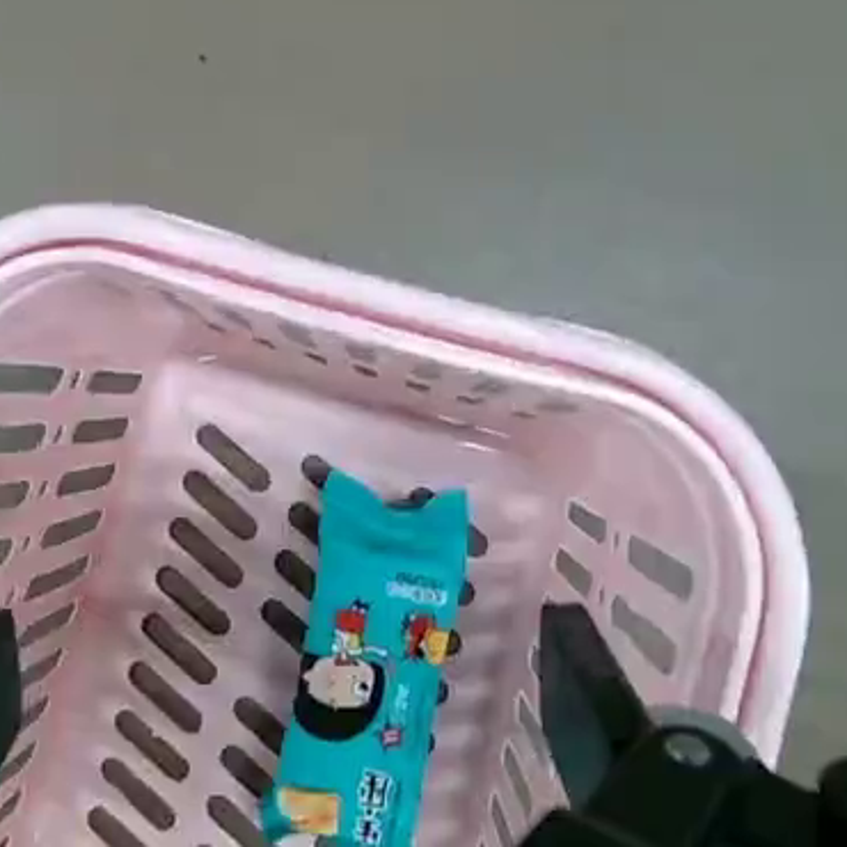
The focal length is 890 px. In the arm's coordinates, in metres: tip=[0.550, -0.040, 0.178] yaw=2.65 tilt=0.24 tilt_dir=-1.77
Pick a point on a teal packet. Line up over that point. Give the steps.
Teal packet: pixel (378, 678)
Going straight down, the gripper lands at: (342, 510)
Error right in the picture ≈ 0.012 m
Error up in the picture ≈ -0.052 m
Picture right, in the arm's axes = (cos(yaw), sin(yaw)) = (cos(2.65), sin(2.65)) = (-0.882, 0.472)
Picture up, in the arm's axes = (-sin(yaw), cos(yaw)) = (-0.472, -0.882)
Move = error right * picture right + error up * picture up = 0.012 * (-0.882, 0.472) + (-0.052) * (-0.472, -0.882) = (0.014, 0.052) m
New position = tip + move = (0.550, -0.040) + (0.014, 0.052) = (0.564, 0.012) m
Length of the move = sqrt(0.014^2 + 0.052^2) = 0.054 m
Already lined up (within 0.02 m)? 0.054 >= 0.02, so no
